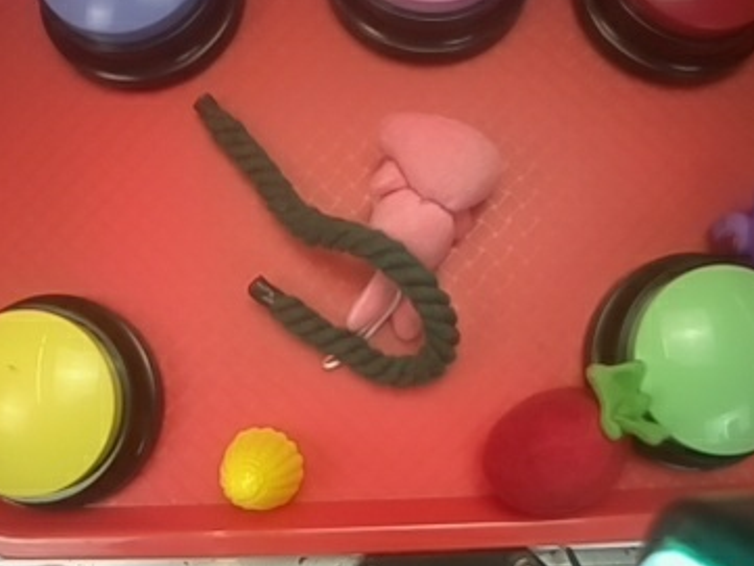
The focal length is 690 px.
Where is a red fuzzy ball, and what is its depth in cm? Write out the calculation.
Pixel: (556, 450)
Opposite edges: (492, 493), (600, 430)
Size in the image = sqrt((600 - 492)**2 + (493 - 430)**2) = 125 px
Real size ~ 4.9 cm
Distance from the camera = focal length * real size / size in the image = 690 * 4.9 / 125 = 27.0 cm
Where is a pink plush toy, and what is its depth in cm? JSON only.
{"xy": [435, 176], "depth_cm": 26.0}
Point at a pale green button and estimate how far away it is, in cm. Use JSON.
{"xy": [729, 356], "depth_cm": 25.6}
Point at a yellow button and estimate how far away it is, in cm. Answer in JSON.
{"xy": [28, 402], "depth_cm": 25.2}
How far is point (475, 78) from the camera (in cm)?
29.5
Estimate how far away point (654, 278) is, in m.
0.27
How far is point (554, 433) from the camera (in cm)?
26.4
